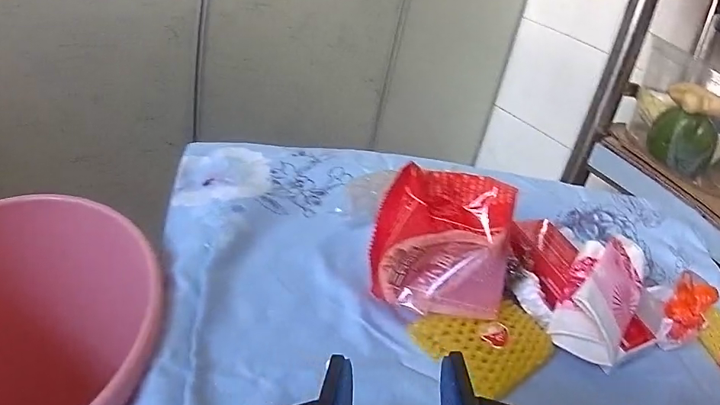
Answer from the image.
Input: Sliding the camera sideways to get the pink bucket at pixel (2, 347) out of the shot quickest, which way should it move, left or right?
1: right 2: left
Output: 1
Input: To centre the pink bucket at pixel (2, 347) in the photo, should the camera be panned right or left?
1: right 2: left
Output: 2
